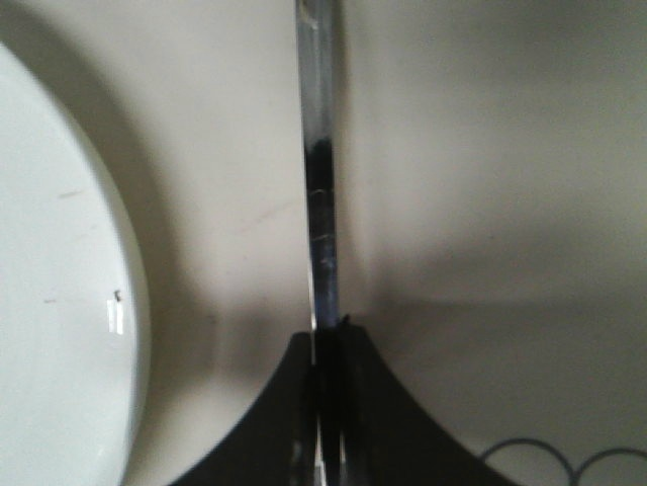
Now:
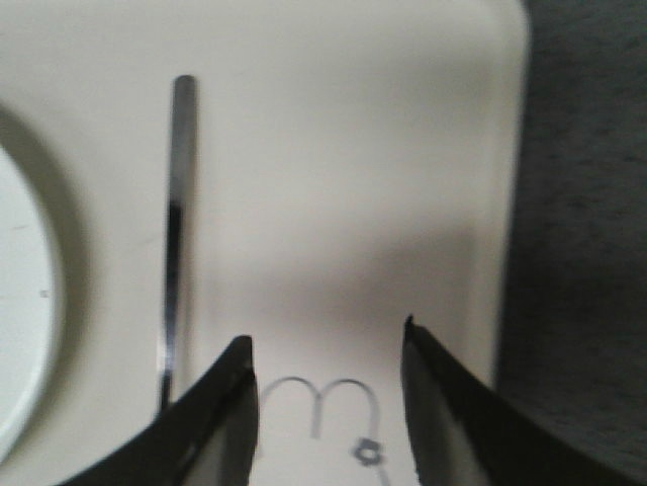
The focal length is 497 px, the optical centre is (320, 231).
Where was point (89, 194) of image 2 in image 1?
[173, 137]
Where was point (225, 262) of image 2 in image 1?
[404, 246]
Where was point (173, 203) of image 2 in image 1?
[313, 143]
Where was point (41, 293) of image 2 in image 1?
[114, 294]
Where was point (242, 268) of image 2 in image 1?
[433, 257]
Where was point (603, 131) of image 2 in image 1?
out of view
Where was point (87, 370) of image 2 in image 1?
[188, 409]
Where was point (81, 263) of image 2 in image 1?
[168, 248]
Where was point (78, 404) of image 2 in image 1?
[178, 459]
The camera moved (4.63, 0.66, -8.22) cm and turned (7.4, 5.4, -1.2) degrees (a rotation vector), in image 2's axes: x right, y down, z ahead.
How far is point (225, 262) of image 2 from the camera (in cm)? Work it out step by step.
Match in image 1: (404, 246)
Lens distortion: small
Corrected for the turn = (404, 246) rotated by (-7.4, -5.4, 1.2) degrees = (356, 312)
Disparity in x = 356 - 225 = 131 px
Pixels from centre = 356 - 320 = 36 px
Depth = (focal length · move right - pixels from centre · move ahead) / disparity = (497 · 4.63 - 36 · (-8.22)) / 131 = (2301.11 - (-295.92)) / 131 = 2597.03 / 131 = 19.8 cm
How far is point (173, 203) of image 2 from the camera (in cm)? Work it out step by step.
Match in image 1: (313, 143)
Lens distortion: small
Corrected for the turn = (313, 143) rotated by (-7.4, -5.4, 1.2) degrees = (267, 207)
Disparity in x = 267 - 173 = 94 px
Pixels from centre = 267 - 320 = -53 px
Depth = (focal length · move right - pixels from centre · move ahead) / disparity = (497 · 4.63 - (-53) · (-8.22)) / 94 = (2301.11 - 435.66) / 94 = 1865.45 / 94 = 19.8 cm
